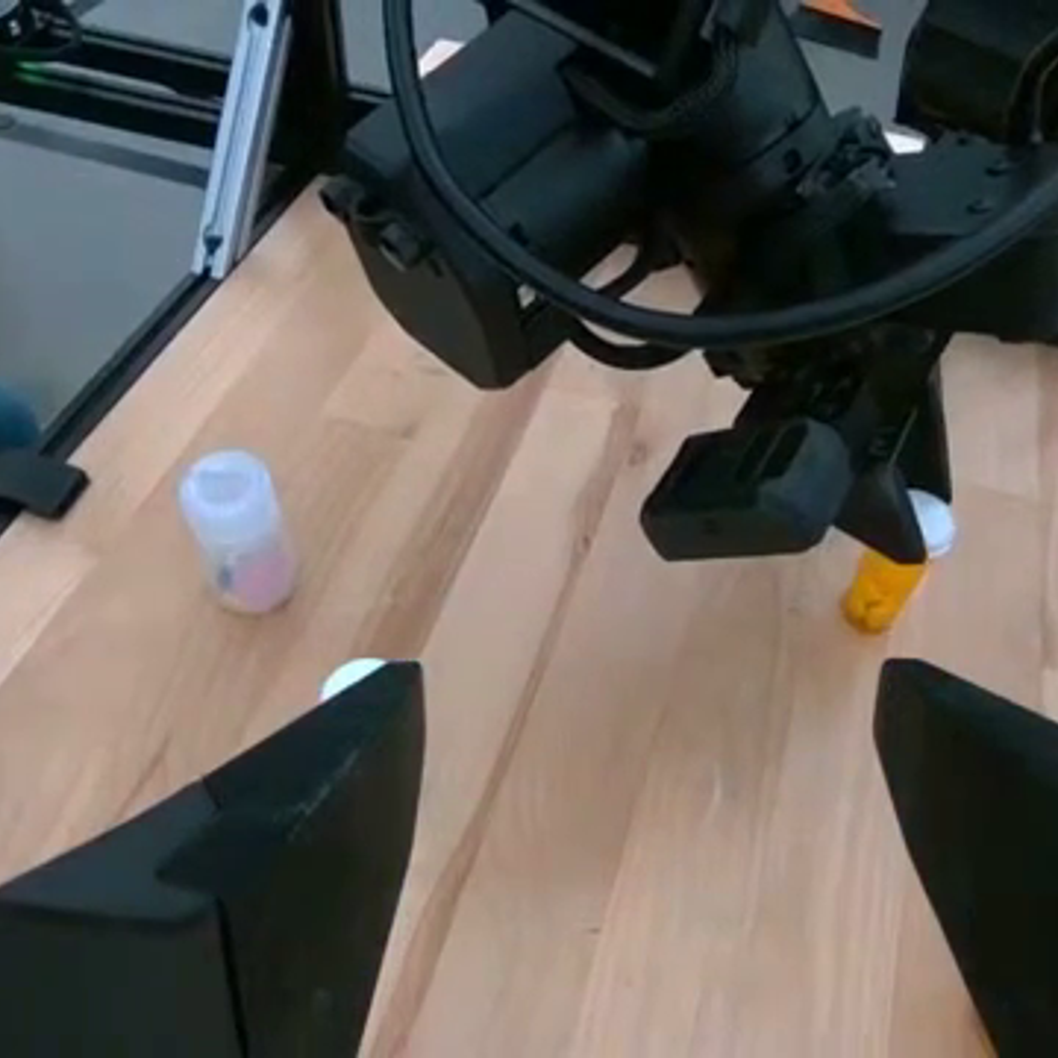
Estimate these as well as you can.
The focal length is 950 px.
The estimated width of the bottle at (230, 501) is 1 inch.
